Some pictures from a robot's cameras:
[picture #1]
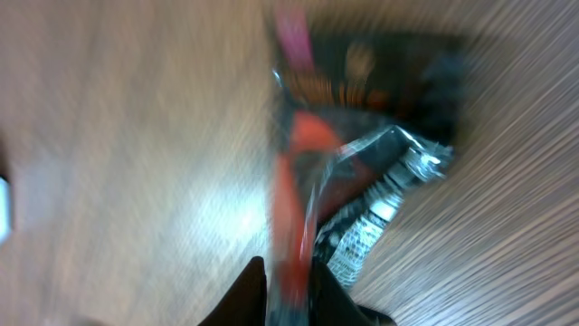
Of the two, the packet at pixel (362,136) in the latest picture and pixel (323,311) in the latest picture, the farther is the packet at pixel (362,136) in the latest picture.
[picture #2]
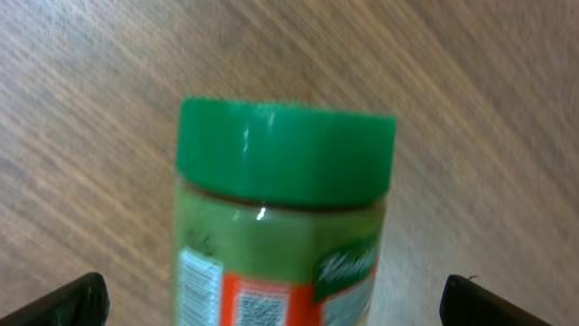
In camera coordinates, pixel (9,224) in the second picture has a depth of 5.1 inches.
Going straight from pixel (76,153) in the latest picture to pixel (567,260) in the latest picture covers 9.5 inches.
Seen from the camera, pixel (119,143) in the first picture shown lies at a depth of 8.1 inches.
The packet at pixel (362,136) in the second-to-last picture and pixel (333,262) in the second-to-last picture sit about 2.6 inches from each other.
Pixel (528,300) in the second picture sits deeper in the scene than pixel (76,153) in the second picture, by 2.1 inches.
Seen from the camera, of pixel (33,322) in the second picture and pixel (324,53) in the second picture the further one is pixel (324,53) in the second picture.
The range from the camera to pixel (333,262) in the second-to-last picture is 5.8 inches.
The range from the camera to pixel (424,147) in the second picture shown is 6.2 inches.
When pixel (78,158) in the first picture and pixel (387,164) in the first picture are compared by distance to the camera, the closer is pixel (387,164) in the first picture.
